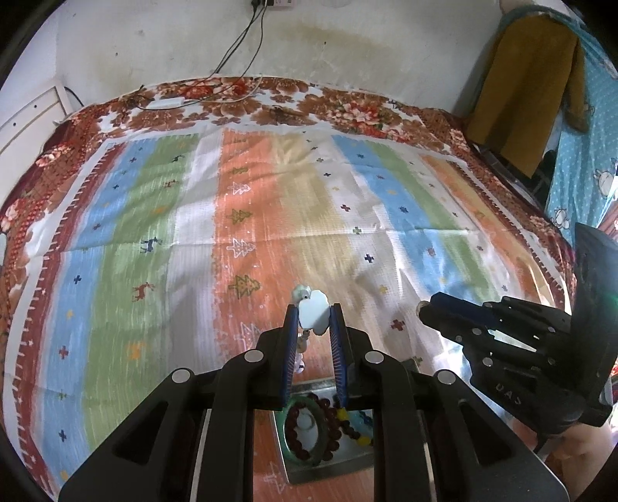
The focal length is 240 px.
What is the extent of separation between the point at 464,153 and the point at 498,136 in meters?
0.24

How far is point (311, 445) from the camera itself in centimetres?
18.4

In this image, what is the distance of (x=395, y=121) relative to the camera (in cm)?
84.4

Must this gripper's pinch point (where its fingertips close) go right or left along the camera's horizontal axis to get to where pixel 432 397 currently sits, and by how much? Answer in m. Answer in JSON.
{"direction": "right", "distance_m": 0.039}

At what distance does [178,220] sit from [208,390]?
0.34 meters

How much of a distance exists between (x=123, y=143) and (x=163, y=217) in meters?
0.40

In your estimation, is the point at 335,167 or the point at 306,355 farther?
the point at 335,167

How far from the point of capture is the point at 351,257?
1.183ft

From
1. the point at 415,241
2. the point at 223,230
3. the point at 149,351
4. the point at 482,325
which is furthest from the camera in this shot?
the point at 415,241

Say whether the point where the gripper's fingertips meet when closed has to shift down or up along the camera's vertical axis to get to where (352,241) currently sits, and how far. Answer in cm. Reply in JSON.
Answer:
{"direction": "up", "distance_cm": 5.7}

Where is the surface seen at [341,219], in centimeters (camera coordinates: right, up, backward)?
(4.9, 6.2, -40.8)

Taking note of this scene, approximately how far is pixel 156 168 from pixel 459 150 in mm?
1168

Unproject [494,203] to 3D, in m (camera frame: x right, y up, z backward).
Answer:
(0.665, 0.188, -0.671)

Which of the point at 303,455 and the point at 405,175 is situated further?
the point at 405,175

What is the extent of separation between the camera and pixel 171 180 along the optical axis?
390mm

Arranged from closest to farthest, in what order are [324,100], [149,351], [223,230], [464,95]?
[149,351] → [223,230] → [324,100] → [464,95]

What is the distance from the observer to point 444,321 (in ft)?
0.48

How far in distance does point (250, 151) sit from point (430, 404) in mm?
554

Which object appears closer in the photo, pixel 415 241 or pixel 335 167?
pixel 415 241

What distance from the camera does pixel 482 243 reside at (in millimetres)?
485

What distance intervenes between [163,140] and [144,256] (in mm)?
395

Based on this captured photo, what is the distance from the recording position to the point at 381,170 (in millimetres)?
571

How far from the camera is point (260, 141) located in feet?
1.75

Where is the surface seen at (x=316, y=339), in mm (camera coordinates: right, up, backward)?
(4, -99, -266)

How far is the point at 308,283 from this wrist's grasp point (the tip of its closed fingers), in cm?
18.3

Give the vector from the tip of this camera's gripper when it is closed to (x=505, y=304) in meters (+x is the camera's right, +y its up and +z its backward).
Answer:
(0.158, -0.005, -0.014)

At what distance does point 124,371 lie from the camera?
0.18 m
